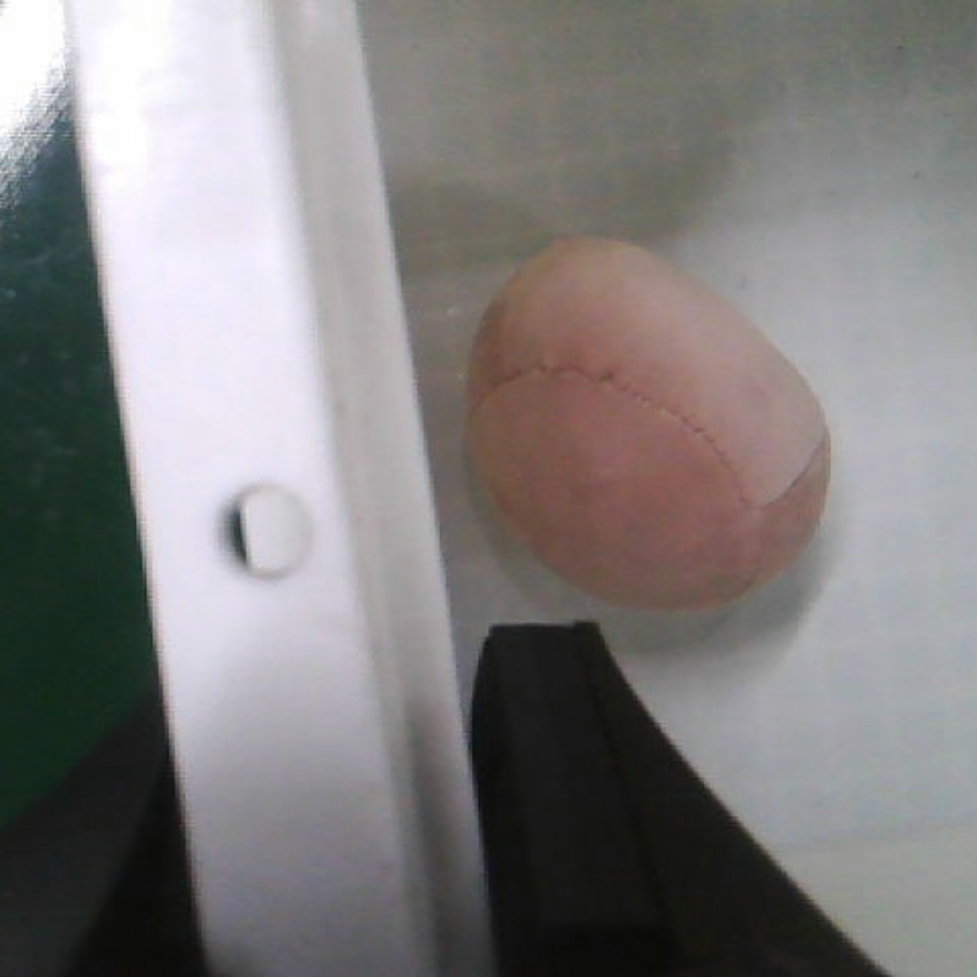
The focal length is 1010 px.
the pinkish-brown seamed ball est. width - 9 cm.
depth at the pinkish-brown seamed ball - 21 cm.
